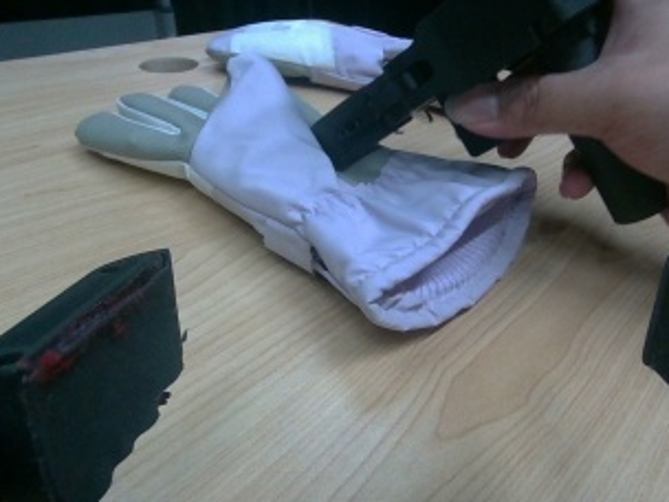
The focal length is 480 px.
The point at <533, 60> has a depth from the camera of 16.4 cm.
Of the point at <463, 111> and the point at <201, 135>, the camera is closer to the point at <463, 111>.
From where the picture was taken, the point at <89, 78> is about 39.7 cm away.
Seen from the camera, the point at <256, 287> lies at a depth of 19.5 cm.
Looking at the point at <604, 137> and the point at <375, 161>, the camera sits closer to the point at <604, 137>.
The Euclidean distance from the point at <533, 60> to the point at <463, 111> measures 2.9 cm.
